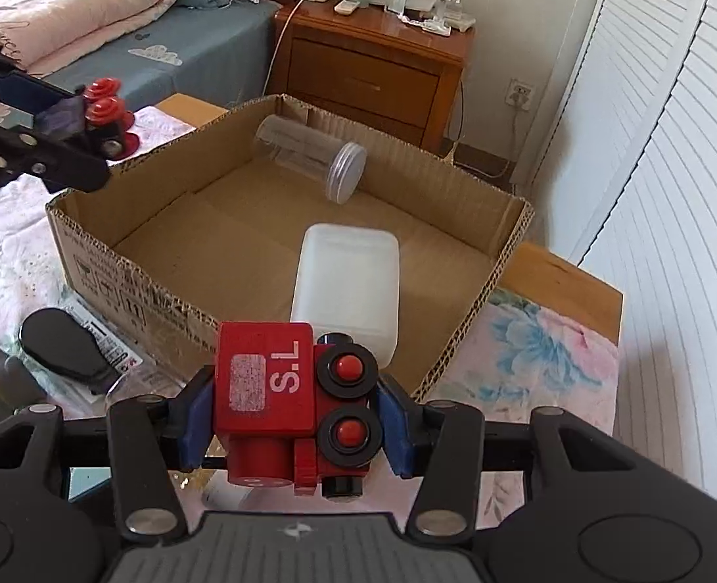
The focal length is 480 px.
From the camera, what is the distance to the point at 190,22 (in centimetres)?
97.0

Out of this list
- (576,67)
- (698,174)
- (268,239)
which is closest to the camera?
(268,239)

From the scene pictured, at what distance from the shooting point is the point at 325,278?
0.294 meters

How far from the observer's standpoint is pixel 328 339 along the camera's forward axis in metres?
0.142

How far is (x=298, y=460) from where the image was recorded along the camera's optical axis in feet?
0.400

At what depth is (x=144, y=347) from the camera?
11.42 inches

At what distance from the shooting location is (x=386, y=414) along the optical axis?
0.394 ft

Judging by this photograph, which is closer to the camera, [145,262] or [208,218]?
[145,262]

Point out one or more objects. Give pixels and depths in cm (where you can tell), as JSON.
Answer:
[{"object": "clear jar", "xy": [315, 154]}, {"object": "wooden nightstand", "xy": [374, 58], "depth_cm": 107.5}, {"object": "bed", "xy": [104, 12], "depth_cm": 80.3}, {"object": "white plastic case", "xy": [350, 279], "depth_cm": 29.5}, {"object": "red toy train car", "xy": [287, 401], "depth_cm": 12.6}, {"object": "cardboard box", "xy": [505, 243]}]

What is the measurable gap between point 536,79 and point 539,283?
120.7 centimetres

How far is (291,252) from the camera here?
0.364m

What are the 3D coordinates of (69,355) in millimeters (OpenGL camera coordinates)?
(-174, -41, -259)

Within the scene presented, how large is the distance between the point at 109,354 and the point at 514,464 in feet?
0.874

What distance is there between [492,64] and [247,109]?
4.017ft

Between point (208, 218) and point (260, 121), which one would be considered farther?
point (260, 121)

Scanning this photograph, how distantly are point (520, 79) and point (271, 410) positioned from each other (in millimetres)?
1525

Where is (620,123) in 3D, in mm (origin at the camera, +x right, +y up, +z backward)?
(515, 312, -812)

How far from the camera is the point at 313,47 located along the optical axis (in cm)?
109.4
